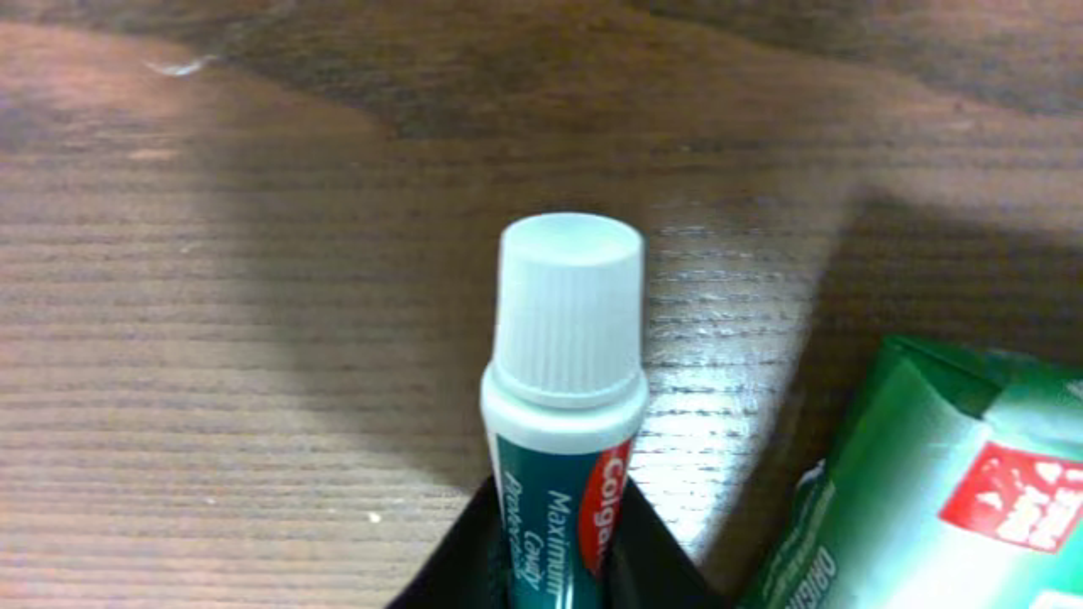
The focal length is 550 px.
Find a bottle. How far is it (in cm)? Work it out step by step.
Location: (566, 396)
Edges: (481, 411), (645, 411)
Size in the image = 645 - 481 = 164 px
Real size: about 2.0 cm
Distance from the camera = focal length * real size / size in the image = 550 * 2.0 / 164 = 6.7 cm
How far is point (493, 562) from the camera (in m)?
0.067
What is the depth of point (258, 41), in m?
0.066
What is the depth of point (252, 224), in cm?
7.7
